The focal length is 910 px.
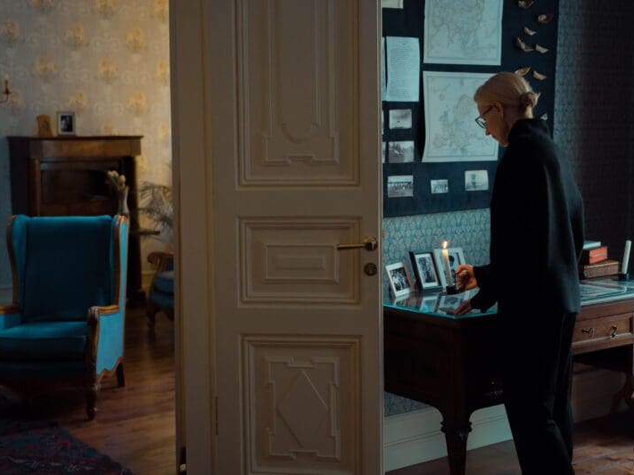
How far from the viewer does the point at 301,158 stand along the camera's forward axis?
10.9 feet

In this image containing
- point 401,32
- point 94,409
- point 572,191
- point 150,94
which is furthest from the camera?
point 150,94

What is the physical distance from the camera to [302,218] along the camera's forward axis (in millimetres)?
3328

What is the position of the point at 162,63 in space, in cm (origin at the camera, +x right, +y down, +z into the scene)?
(-142, -160, 841)

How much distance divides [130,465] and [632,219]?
9.47ft

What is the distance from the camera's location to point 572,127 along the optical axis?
15.3 ft

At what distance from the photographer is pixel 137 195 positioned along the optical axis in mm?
8170

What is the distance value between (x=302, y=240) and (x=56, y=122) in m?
5.11

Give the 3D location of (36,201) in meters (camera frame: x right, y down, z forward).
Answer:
(-2.33, -0.30, 7.56)

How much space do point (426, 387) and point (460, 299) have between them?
39 centimetres

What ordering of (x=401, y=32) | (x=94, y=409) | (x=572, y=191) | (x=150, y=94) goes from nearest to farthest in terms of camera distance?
(x=572, y=191) < (x=401, y=32) < (x=94, y=409) < (x=150, y=94)

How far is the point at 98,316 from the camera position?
497 cm

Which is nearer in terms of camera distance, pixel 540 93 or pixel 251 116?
pixel 251 116

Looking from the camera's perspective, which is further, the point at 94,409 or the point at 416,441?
the point at 94,409

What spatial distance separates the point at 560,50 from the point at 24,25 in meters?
4.92

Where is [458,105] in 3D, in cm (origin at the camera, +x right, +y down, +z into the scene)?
(64, -59, 412)

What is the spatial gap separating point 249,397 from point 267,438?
0.17 m

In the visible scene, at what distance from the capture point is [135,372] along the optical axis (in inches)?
231

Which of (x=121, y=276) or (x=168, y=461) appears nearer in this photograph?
(x=168, y=461)

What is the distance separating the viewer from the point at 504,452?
168 inches

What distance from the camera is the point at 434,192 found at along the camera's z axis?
4128mm

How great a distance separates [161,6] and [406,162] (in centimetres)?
502

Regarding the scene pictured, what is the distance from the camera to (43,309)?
5299 mm
